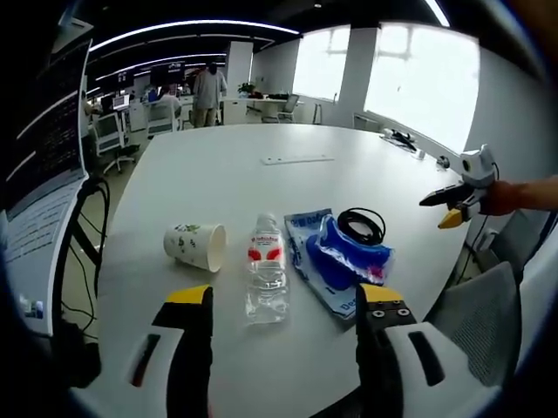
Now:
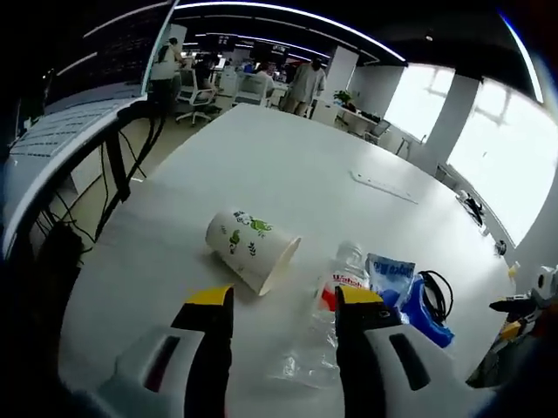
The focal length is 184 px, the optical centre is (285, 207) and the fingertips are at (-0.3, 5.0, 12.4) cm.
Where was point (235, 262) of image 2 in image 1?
[188, 257]
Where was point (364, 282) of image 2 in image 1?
[276, 235]
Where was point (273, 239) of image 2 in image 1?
[202, 232]
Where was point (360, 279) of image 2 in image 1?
[272, 234]
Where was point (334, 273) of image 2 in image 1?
[251, 237]
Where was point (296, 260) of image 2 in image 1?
[230, 242]
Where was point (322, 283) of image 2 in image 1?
[248, 247]
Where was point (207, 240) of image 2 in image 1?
[167, 253]
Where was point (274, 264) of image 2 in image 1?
[207, 245]
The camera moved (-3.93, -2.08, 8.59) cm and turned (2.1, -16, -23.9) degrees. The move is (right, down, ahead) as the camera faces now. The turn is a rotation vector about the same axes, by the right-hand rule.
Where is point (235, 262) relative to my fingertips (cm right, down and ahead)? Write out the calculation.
In image 1: (188, 257)
Lens distortion: too large to triangulate
Estimated depth: about 15.7 cm
Right of the camera: about -4.4 cm
Down from the camera: about 5.0 cm
Offset = (right, down, depth) - fingertips = (-4.4, 5.0, 15.7) - (-0.3, 5.0, 12.4) = (-4.1, 0.0, 3.3) cm
Between the fingers? no
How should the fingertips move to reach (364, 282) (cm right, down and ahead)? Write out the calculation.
In image 1: (276, 235)
Lens distortion: too large to triangulate
Estimated depth: about 16.0 cm
Right of the camera: about 7.8 cm
Down from the camera: about 7.4 cm
Offset = (right, down, depth) - fingertips = (7.8, 7.4, 16.0) - (-0.3, 5.0, 12.4) = (8.1, 2.4, 3.6) cm
Between the fingers? no
